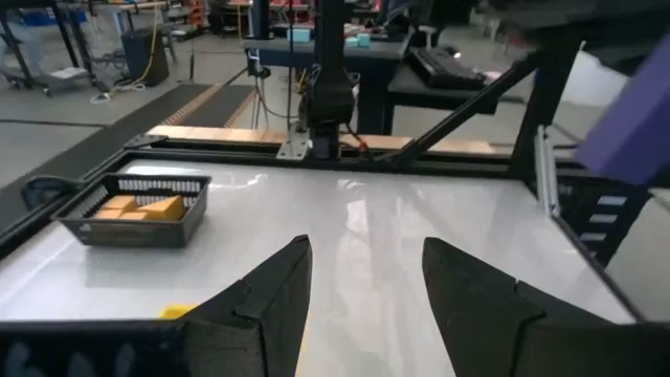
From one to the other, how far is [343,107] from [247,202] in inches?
8.90

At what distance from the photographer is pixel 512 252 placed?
480 millimetres

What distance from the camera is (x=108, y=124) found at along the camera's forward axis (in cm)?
331.0

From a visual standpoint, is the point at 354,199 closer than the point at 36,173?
Yes

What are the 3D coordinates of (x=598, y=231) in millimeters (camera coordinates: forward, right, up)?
(697, 541, -83)

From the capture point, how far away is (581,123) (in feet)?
10.87

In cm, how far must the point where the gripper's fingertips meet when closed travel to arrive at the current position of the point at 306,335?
28.2

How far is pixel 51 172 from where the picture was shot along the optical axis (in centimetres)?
248.2

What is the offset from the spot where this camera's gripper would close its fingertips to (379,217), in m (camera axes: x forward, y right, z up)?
(0.435, 0.056, -0.021)

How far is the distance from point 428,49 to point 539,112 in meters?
0.88

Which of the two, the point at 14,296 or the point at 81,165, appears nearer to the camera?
the point at 14,296

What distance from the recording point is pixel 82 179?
0.57 meters

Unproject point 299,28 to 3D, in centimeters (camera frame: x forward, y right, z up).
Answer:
(109.1, -12.4, 52.7)

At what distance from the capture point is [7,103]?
12.189 ft

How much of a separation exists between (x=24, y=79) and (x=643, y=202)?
595.9 cm

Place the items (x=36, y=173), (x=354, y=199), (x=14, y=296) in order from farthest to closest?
(x=36, y=173), (x=354, y=199), (x=14, y=296)

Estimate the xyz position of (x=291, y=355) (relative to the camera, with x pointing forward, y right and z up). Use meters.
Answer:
(0.080, -0.011, -0.039)

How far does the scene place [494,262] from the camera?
0.46m

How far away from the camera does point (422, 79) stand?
109.8cm

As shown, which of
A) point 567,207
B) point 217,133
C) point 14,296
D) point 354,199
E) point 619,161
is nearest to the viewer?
point 619,161

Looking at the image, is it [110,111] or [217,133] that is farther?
[110,111]

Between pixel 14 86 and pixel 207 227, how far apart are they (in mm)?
5587

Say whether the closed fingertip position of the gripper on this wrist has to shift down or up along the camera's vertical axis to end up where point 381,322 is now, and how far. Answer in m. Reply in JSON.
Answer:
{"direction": "down", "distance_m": 0.124}

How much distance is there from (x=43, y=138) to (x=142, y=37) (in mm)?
2042

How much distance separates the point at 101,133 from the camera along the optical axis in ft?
10.21

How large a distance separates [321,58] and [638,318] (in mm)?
529

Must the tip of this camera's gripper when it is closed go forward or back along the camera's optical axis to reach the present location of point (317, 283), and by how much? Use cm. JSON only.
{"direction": "forward", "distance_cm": 31.1}
